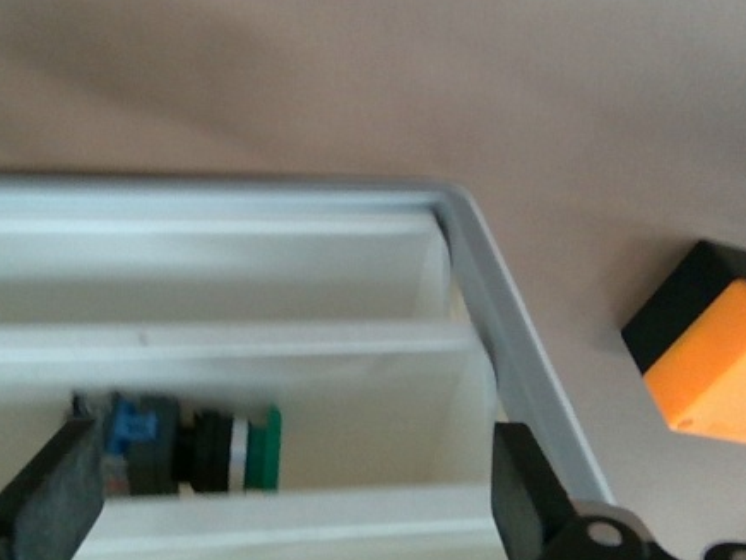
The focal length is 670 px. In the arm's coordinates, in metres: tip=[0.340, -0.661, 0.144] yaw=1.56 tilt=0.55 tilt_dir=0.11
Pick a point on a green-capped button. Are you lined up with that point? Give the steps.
Green-capped button: at (207, 449)
Where the gripper would land: (284, 144)
Offset right in the picture ≈ -0.033 m
Offset up in the picture ≈ -0.057 m
Picture right, in the arm's axes = (cos(yaw), sin(yaw)) = (cos(1.56), sin(1.56)) = (0.011, 1.000)
Picture up, in the arm's axes = (-sin(yaw), cos(yaw)) = (-1.000, 0.011)
Move = offset right × picture right + offset up × picture up = -0.033 × (0.011, 1.000) + (-0.057) × (-1.000, 0.011) = (0.057, -0.034) m
New position = tip + move = (0.340, -0.661) + (0.057, -0.034) = (0.397, -0.695) m
Distance to move = √(0.057² + (-0.034)²) = 0.066 m
Lined up (within 0.02 m)? 0.066 ≥ 0.02, so no
